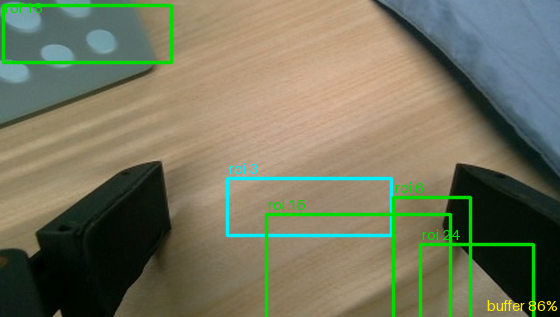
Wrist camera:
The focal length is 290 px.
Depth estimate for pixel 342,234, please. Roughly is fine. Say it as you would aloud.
ninety-seven millimetres
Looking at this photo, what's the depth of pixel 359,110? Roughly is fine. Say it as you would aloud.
one hundred eighteen millimetres
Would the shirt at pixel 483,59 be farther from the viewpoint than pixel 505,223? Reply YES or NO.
YES
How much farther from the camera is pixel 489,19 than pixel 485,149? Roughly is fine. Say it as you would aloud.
twenty-nine millimetres
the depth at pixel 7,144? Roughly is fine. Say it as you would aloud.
one hundred twelve millimetres
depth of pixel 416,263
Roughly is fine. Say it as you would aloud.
ninety-three millimetres
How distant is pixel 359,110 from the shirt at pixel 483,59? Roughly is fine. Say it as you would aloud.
sixty-two millimetres
